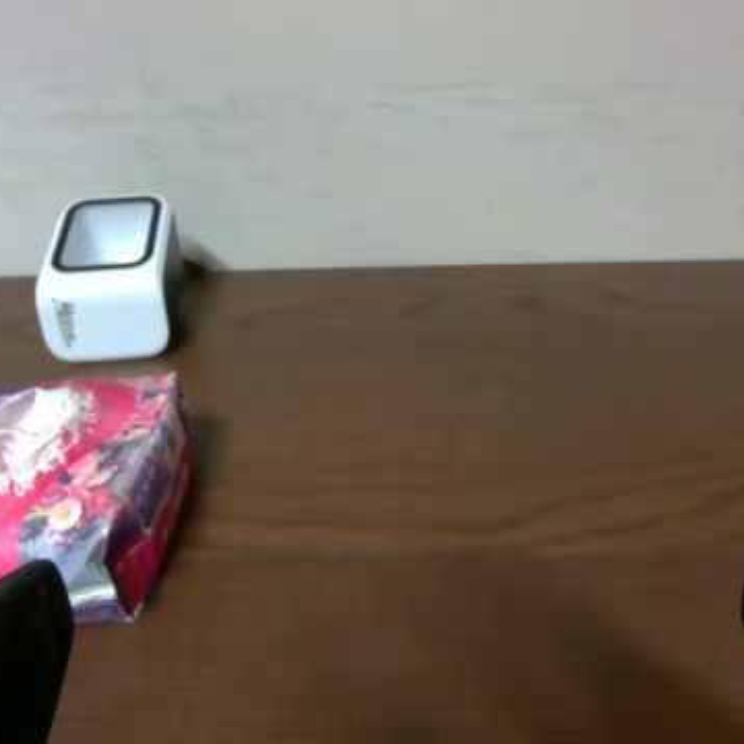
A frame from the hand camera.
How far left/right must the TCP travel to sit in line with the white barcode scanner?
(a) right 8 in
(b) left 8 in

(b)

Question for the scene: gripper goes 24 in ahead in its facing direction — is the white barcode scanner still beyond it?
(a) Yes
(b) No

(b)

